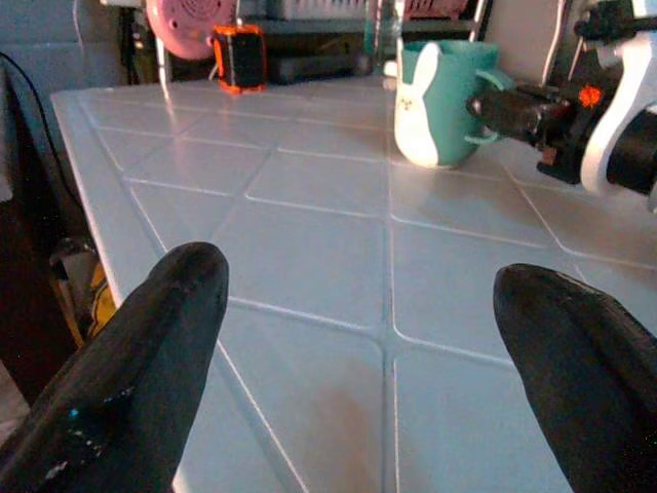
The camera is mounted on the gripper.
Input: How far back from the lens is point 554,195?
[a] 62 cm
[b] 9 cm
[c] 17 cm
[d] 32 cm
Output: [d]
Input: How much more distant from the viewpoint is point 462,396 than point 220,323 in cm? Roughly is fine.
Output: 6 cm.
Input: Give me the direct distance from point 462,396 to the mug at 441,98.
[a] 42 cm
[b] 23 cm
Output: [b]
Input: For point 411,177 and point 489,473, which is farther from the camera?
[a] point 489,473
[b] point 411,177
Output: [b]
Input: Of the two, point 434,300 and the mug at 441,98, which one is farther back?
[a] the mug at 441,98
[b] point 434,300
Output: [a]
Input: How far is point 435,258 from where the picture was taken?
[a] 11 cm
[b] 17 cm
[c] 24 cm
Output: [c]
